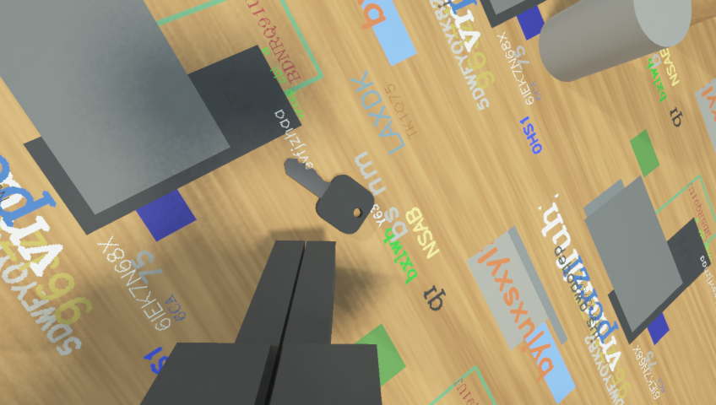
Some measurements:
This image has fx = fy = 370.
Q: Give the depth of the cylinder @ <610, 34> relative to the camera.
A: roughly 15.4 cm
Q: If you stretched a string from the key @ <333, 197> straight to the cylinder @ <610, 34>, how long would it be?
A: roughly 13.4 cm
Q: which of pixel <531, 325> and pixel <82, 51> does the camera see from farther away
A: pixel <531, 325>
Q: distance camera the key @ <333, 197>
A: roughly 14.8 cm
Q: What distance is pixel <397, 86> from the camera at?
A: roughly 16.1 cm
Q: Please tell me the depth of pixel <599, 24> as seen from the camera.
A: roughly 15.6 cm
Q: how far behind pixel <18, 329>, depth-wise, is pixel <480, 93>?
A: roughly 5.7 cm
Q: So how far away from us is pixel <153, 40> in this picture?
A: roughly 13.0 cm
